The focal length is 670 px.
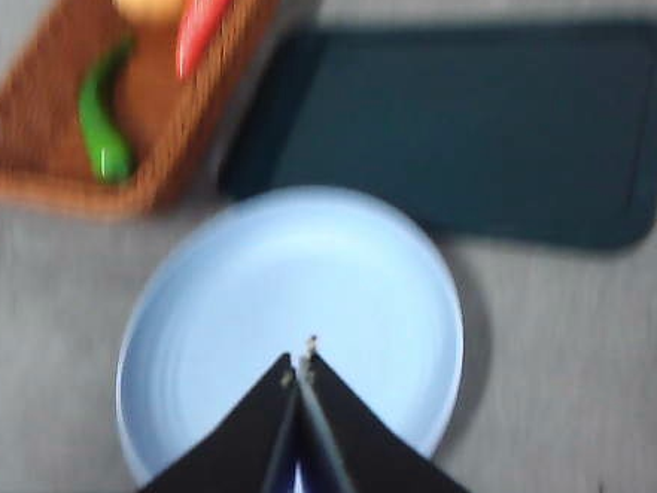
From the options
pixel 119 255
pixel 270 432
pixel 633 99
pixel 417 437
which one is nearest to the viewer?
pixel 270 432

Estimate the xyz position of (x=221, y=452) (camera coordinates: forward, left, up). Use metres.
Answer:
(0.090, 0.014, -0.028)

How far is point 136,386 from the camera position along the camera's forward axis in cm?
39.4

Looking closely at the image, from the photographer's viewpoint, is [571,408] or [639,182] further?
[639,182]

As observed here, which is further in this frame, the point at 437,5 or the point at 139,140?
the point at 139,140

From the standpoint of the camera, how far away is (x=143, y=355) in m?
0.40

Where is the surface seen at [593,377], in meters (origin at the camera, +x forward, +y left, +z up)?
(0.326, -0.126, -0.062)

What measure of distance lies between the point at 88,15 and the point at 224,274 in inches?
10.41

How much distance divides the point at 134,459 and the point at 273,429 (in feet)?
0.98

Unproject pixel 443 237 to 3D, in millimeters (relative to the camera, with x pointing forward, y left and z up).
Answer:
(387, -65, 5)

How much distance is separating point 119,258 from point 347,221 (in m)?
0.17

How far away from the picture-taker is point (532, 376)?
33.6cm

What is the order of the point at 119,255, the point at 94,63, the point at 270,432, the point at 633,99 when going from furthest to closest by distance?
the point at 94,63
the point at 119,255
the point at 633,99
the point at 270,432

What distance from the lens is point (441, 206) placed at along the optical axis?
1.285ft

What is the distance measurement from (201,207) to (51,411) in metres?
0.16

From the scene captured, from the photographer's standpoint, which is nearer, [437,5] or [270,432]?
[270,432]

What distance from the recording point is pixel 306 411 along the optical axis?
111 mm

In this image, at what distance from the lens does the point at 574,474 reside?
0.31m

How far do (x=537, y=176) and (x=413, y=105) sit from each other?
96 millimetres

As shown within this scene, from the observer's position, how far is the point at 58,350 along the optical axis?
1.453 ft

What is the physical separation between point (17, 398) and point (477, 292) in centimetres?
30.2

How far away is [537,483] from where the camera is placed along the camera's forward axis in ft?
1.03

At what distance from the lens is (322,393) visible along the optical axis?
109 mm
